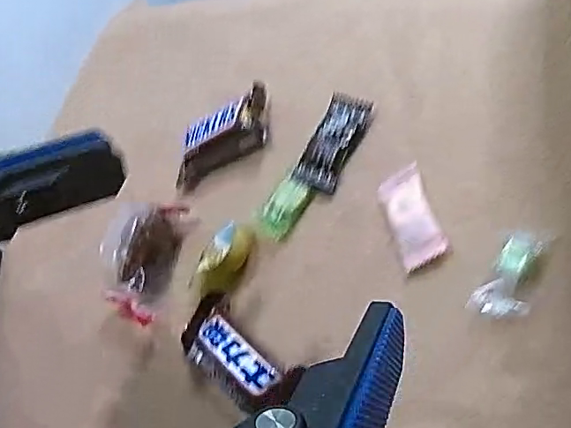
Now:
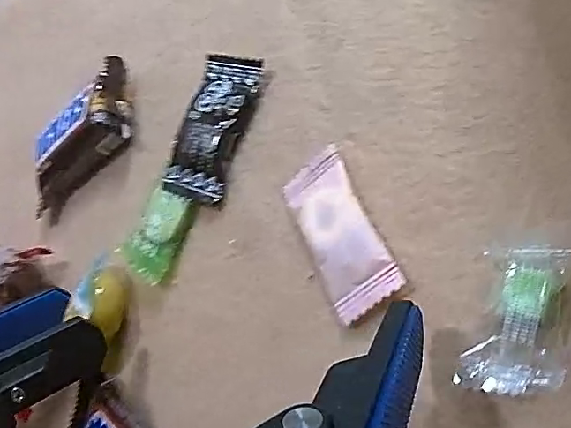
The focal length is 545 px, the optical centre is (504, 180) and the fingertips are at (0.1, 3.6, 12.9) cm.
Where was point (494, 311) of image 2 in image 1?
[495, 268]
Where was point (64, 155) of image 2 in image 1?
[210, 146]
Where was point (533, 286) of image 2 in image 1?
[519, 255]
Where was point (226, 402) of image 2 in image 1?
[315, 321]
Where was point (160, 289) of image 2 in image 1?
[279, 243]
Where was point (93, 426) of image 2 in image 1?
[211, 327]
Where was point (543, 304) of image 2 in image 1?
[522, 265]
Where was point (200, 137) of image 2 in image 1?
[324, 148]
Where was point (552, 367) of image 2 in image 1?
[525, 300]
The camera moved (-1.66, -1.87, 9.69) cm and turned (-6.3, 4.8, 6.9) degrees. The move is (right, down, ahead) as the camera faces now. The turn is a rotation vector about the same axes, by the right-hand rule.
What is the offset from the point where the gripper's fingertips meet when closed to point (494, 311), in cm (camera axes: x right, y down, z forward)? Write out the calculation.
Match in image 1: (495, 268)
Lens distortion: small
Without the rotation = (495, 268) rotated by (6.3, -4.8, -6.9) degrees = (457, 211)
Shift in y = 211 - 311 = -100 px
Pixels from centre = 211 - 180 = 31 px
Depth = (focal length × move down - pixels from centre × move ahead) / shift = (545 × (-1.87) - 31 × 9.69) / (-100) = (-1019.15 - 300.39) / (-100) = -1319.54 / (-100) = 13.2 cm
Right of the camera = (x - centre x) × depth / focal length = (494 - 504) × 13.2 / 545 = -0.2 cm
Down from the camera = (y - centre y) × depth / focal length = (311 - 180) × 13.2 / 545 = 3.2 cm
Offset = (right, down, depth) - fingertips = (-0.2, 3.2, 13.2) - (0.1, 3.6, 12.9) = (-0.3, -0.4, 0.3) cm
Would closing now pinch that exact spot? yes
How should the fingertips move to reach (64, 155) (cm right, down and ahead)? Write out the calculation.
Match in image 1: (210, 146)
Lens distortion: too large to triangulate
Depth ≈ 16.8 cm
Right of the camera ≈ -17.9 cm
Down from the camera ≈ -1.0 cm
Offset = (right, down, depth) - fingertips = (-17.9, -1.0, 16.8) - (0.1, 3.6, 12.9) = (-18.0, -4.6, 3.9) cm
Would closing now pinch that exact spot? no
